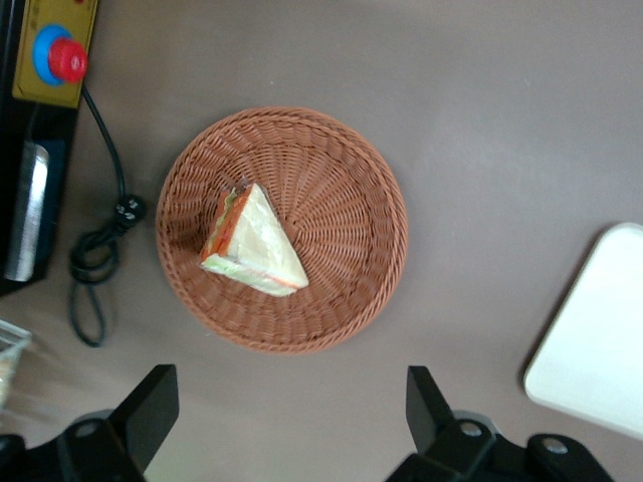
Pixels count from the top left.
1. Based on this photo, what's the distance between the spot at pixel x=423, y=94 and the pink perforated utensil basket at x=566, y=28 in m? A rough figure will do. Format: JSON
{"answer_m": null}
2. Tell me the distance between the camera and the sandwich. (in m) A rough figure will do. Format: JSON
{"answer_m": 0.41}
3. Find the basket. Give the pixel, then the depth in m. Format: JSON
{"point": [342, 192], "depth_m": 0.47}
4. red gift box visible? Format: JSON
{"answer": false}
